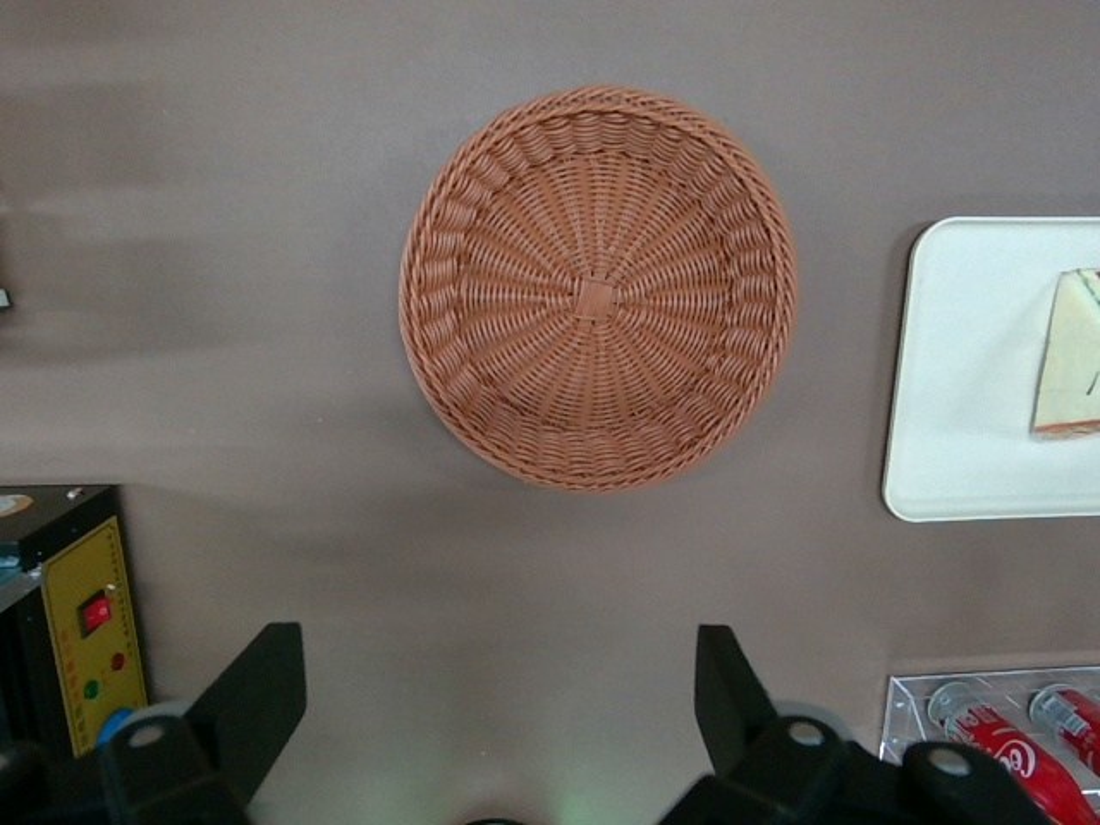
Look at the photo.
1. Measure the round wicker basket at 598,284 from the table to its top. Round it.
~6 centimeters
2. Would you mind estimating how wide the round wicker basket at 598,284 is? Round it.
~29 centimeters
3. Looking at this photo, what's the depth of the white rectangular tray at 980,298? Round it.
~56 centimeters
